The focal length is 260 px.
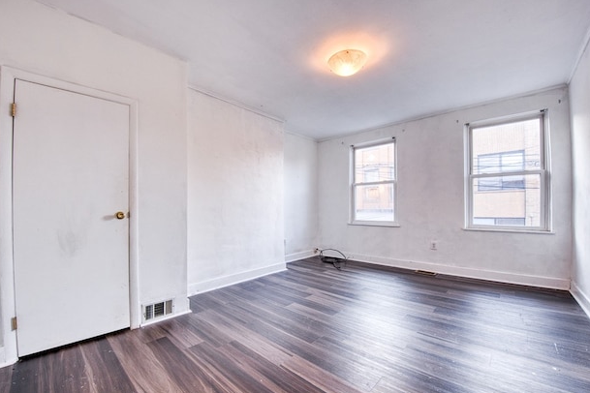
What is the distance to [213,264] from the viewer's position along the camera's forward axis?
3.35 meters

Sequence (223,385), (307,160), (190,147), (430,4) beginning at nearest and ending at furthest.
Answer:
(223,385) < (430,4) < (190,147) < (307,160)

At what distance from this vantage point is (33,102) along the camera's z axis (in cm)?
182

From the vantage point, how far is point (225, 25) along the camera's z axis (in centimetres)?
207

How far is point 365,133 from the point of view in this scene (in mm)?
4974

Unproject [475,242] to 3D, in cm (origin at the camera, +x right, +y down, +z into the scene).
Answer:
(263, 67, 379)

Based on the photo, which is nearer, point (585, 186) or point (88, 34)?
point (88, 34)

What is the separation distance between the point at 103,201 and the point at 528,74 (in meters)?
4.46

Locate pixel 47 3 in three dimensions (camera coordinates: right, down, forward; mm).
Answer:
(-1802, -1410, 1839)

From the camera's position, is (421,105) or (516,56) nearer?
(516,56)

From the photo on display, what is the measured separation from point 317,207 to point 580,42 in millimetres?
4213

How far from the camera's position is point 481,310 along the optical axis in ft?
8.62

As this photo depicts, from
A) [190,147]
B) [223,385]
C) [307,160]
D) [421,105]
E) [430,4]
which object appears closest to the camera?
[223,385]

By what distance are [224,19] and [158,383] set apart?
2586 mm

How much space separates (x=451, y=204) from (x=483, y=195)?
0.42 metres

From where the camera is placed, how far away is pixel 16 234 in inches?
68.7

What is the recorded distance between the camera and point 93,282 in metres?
2.04

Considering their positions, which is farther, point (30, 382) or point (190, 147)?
point (190, 147)

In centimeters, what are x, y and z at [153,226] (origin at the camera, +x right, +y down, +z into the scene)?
(-132, 27, 238)

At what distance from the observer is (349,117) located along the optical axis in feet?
14.0

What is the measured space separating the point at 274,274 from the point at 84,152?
287 centimetres

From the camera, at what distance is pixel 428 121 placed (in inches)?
165

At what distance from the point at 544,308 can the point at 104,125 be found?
4501 millimetres
